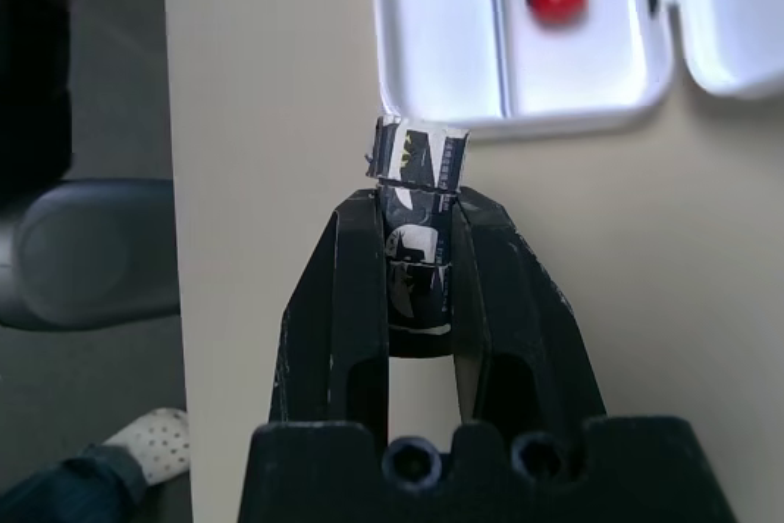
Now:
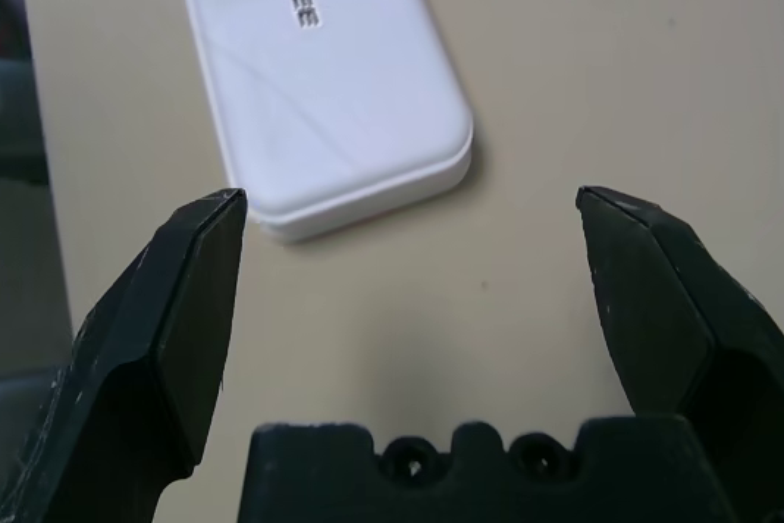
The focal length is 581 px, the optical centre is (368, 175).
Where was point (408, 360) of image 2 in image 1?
hidden
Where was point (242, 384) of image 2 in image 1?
hidden
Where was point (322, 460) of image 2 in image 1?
on the gripper
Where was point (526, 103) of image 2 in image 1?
hidden
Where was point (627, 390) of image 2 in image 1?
on the gripper
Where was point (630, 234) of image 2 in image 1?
on the gripper
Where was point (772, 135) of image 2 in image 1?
out of view
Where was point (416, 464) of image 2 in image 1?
on the gripper
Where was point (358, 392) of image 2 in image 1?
hidden
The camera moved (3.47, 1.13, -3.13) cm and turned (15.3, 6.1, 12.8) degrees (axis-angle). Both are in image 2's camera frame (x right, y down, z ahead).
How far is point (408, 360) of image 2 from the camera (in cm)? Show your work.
In image 1: hidden, so can't triangulate
Depth ≈ 19.5 cm
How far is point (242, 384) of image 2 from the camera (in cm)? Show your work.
In image 1: hidden, so can't triangulate
Depth ≈ 19.8 cm
